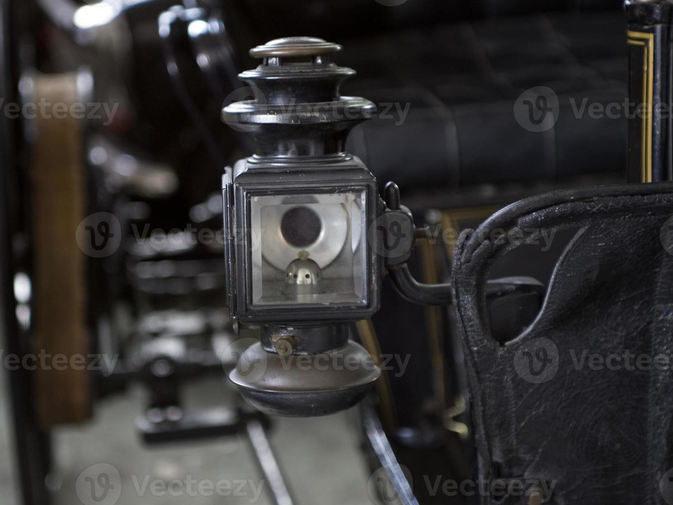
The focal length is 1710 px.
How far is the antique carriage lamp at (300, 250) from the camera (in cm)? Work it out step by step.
Opposite edges: (293, 36), (310, 417)
True size ≈ 27.7 cm
Apparent size = √((310 − 293)² + (417 − 36)²) = 381 px
Distance from the camera = focal length × true size / apparent size = 1710 × 27.7 / 381 = 124.3 cm
